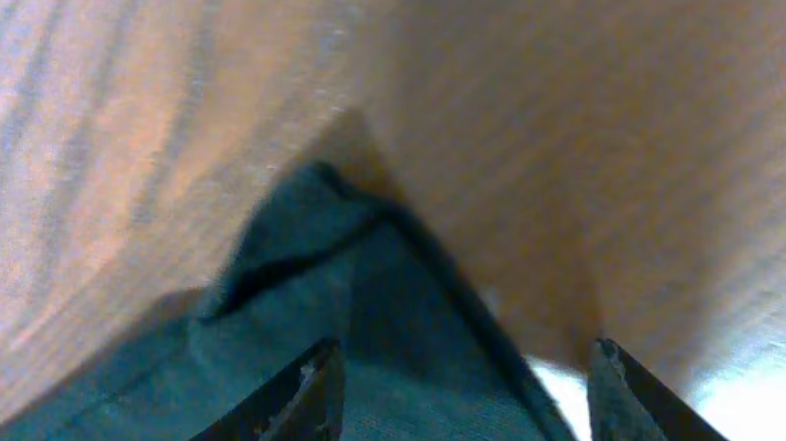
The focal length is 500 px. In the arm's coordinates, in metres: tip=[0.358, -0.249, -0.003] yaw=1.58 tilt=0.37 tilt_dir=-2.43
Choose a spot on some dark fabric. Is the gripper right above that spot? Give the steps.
Dark fabric: at (341, 275)
Going straight down, the gripper lands at: (472, 366)
Error right in the picture ≈ -0.029 m
Error up in the picture ≈ 0.016 m
Picture right, in the arm's axes = (cos(yaw), sin(yaw)) = (cos(1.58), sin(1.58)) = (-0.009, 1.000)
Picture up, in the arm's axes = (-sin(yaw), cos(yaw)) = (-1.000, -0.009)
Move = error right × picture right + error up × picture up = -0.029 × (-0.009, 1.000) + 0.016 × (-1.000, -0.009) = (-0.016, -0.029) m
Target = tip + move = (0.358, -0.249) + (-0.016, -0.029) = (0.342, -0.278) m
Length of the move = √((-0.016)² + (-0.029)²) = 0.033 m
Lined up (within 0.02 m)? 0.033 ≥ 0.02, so no
